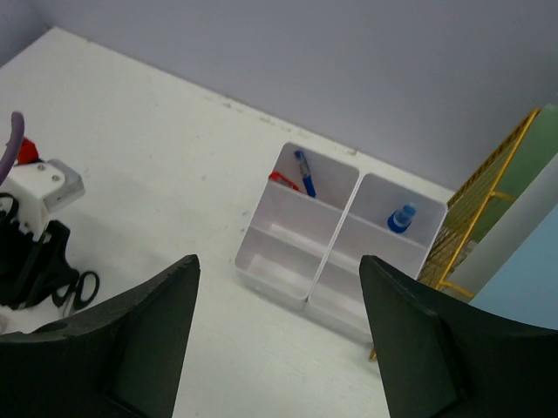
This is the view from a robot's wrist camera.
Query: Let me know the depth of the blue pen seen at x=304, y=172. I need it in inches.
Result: Close to 16.0 inches.
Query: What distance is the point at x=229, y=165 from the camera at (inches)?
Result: Approximately 21.2 inches.
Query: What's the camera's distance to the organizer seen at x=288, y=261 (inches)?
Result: It's roughly 17.1 inches from the lens.
